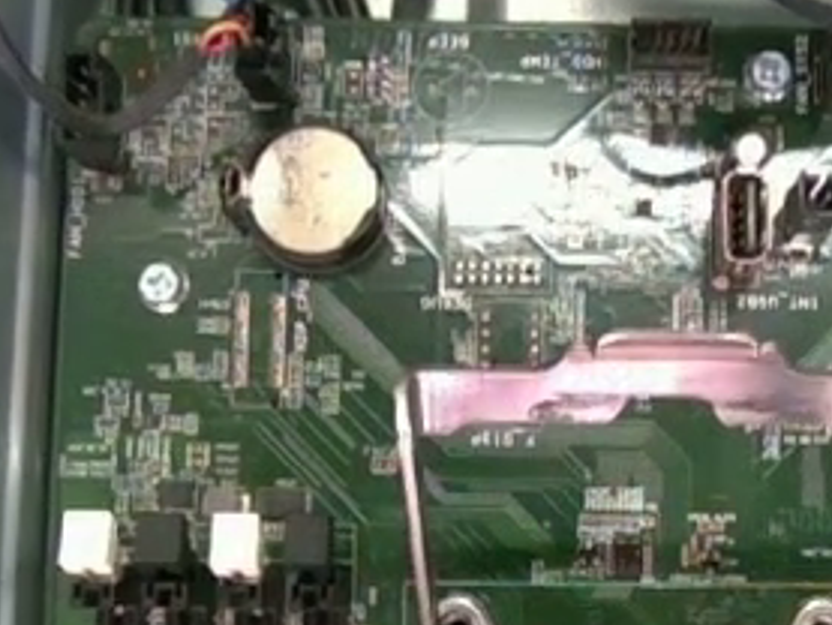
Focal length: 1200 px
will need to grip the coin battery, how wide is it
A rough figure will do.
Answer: 2 cm
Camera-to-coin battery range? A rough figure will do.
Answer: 18 cm
